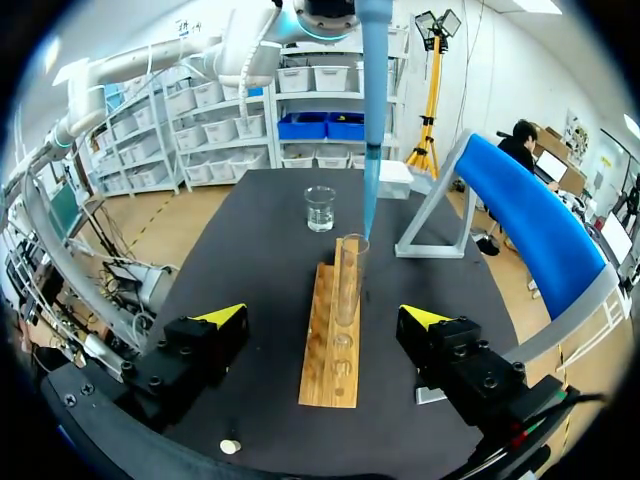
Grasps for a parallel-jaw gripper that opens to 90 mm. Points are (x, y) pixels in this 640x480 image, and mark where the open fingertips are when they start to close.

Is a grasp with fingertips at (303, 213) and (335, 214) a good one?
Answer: Yes

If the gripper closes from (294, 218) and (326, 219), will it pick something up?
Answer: No

